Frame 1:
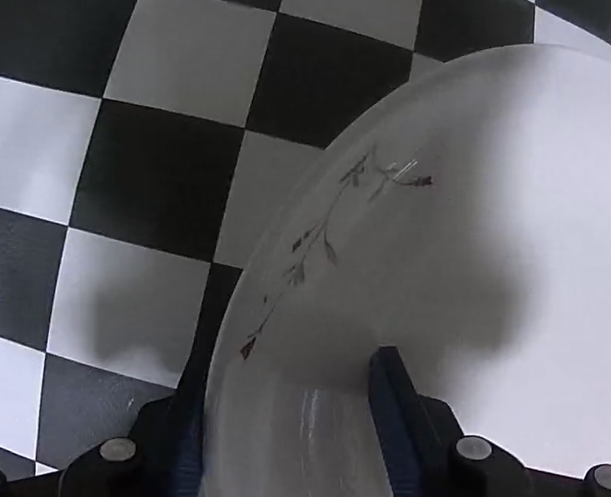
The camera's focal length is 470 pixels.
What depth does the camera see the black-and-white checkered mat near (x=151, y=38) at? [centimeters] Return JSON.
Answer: {"value_cm": 12.1}
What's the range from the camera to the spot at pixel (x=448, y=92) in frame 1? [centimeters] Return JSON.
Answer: {"value_cm": 10.4}
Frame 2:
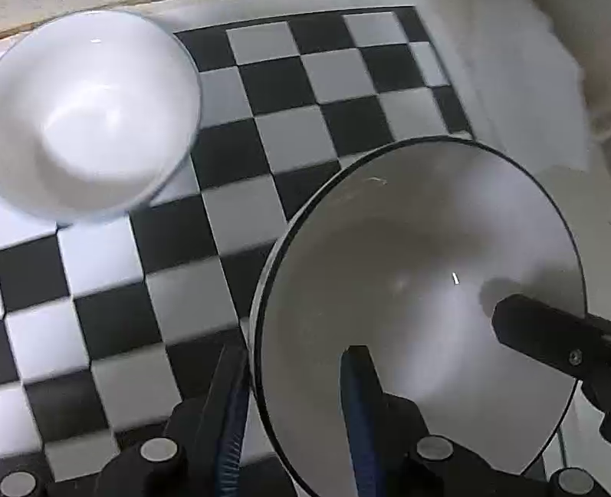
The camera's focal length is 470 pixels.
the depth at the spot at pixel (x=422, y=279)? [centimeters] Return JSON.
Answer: {"value_cm": 15.8}
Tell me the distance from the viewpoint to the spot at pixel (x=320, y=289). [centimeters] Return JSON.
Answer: {"value_cm": 15.4}
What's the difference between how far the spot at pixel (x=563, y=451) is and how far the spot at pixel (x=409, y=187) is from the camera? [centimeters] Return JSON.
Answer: {"value_cm": 14.6}
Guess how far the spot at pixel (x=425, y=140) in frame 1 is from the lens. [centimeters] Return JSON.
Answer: {"value_cm": 11.1}
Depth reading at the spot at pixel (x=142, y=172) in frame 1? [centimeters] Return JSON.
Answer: {"value_cm": 12.2}
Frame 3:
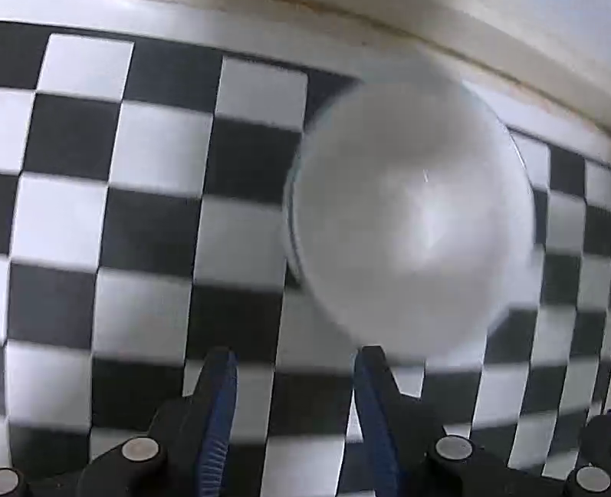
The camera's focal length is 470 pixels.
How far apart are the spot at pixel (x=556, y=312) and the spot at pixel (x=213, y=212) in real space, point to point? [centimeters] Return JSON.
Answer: {"value_cm": 22.8}
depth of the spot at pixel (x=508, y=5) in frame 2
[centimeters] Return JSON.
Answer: {"value_cm": 32.8}
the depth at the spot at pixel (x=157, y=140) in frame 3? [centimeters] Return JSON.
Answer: {"value_cm": 19.4}
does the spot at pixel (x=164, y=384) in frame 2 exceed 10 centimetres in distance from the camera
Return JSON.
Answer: {"value": true}
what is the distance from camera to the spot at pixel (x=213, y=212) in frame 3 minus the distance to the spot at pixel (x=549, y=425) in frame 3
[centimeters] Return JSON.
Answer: {"value_cm": -7.8}
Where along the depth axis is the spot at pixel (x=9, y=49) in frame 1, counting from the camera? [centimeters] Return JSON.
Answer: {"value_cm": 11.1}
